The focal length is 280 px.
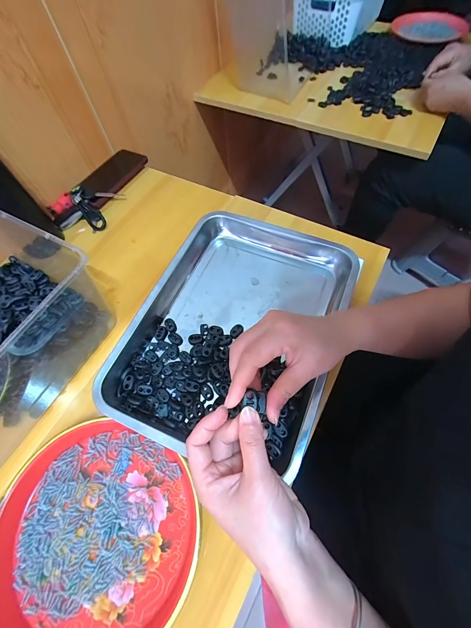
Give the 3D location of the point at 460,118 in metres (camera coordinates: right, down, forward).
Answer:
(0.661, -0.572, 0.819)

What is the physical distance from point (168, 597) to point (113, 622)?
0.058 meters

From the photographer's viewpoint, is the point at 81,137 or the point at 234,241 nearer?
the point at 234,241

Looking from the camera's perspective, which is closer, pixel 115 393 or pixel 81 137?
pixel 115 393

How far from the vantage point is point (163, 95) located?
772 mm

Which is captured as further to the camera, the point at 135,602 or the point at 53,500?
the point at 53,500

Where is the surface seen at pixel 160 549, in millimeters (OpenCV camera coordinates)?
(-81, 254, 301)

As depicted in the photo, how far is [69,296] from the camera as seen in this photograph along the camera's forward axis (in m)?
0.441

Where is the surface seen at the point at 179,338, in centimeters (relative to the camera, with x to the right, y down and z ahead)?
(-8.4, 3.6, 41.6)

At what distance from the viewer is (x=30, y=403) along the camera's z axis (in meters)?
0.386

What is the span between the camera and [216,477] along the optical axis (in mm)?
222

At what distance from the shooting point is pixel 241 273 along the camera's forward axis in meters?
0.471

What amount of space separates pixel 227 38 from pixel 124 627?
50.38 inches

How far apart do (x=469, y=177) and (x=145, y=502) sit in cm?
102.6

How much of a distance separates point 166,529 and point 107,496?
0.258 feet

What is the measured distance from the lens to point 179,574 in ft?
0.953

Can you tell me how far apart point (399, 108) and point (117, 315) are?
102.0cm

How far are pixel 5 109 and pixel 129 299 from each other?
0.394 metres

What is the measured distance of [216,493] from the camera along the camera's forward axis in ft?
0.701

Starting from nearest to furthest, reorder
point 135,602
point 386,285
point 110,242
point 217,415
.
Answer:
point 217,415 < point 135,602 < point 110,242 < point 386,285

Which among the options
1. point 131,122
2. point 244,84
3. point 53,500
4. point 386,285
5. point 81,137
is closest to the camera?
point 53,500

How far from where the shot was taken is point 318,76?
0.980m

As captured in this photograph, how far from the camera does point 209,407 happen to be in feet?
1.203
